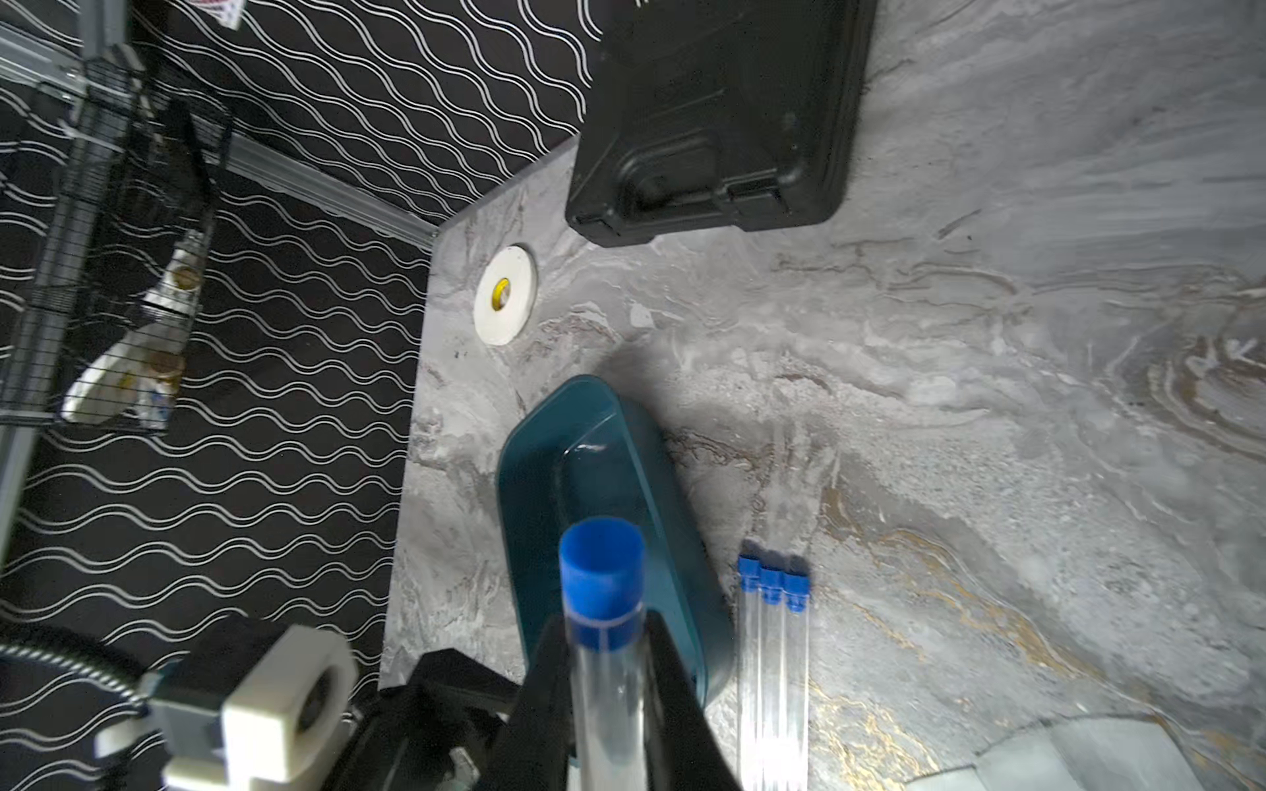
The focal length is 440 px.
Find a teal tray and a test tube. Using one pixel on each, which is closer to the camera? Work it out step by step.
Teal tray: pixel (587, 463), depth ≈ 42.6 cm
Test tube: pixel (604, 666), depth ≈ 7.8 cm
Comparison: 7.8 < 42.6
Closer: test tube
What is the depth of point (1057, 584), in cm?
20.9
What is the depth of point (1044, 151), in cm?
23.8
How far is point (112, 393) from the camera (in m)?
0.42
